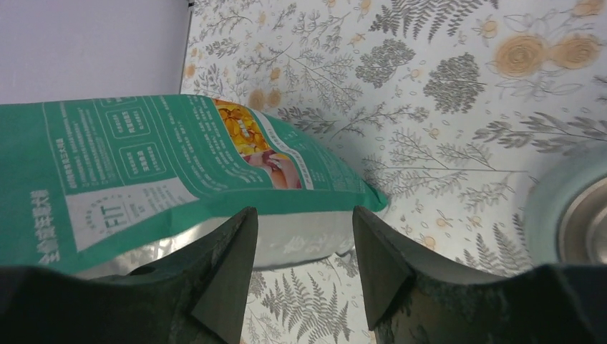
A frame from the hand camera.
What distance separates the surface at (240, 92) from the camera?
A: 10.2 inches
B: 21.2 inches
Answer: B
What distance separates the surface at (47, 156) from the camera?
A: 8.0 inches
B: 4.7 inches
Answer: A
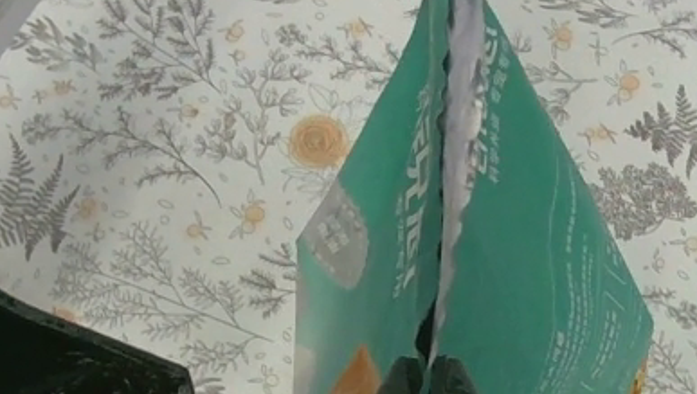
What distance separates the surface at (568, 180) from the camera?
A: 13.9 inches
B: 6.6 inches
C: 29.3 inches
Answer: B
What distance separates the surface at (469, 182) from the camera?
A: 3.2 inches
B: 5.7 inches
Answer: B
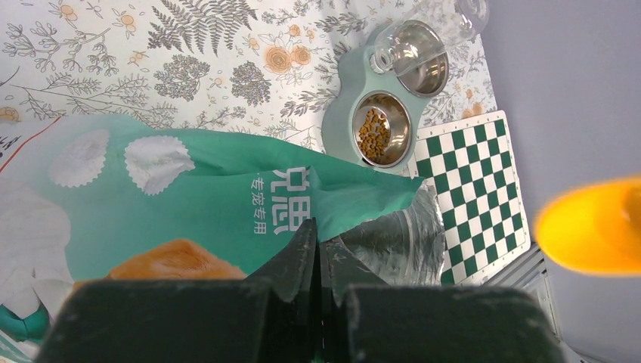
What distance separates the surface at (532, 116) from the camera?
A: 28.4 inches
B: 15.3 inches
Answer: A
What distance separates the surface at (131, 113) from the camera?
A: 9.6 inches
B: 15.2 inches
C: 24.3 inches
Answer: B
